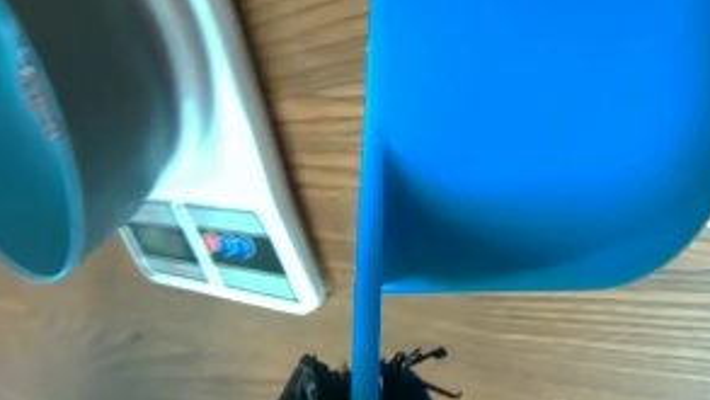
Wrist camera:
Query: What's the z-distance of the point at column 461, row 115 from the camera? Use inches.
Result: It's 3.7 inches away.
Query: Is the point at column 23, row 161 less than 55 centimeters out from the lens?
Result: yes
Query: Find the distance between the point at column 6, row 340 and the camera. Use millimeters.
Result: I'd estimate 795 millimeters.
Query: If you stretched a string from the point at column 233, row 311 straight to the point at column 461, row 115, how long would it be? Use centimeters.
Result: 39.3 centimeters or so.
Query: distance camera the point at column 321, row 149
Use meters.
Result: Roughly 0.358 meters.
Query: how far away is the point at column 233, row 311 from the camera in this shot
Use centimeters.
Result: Looks like 47.2 centimeters.
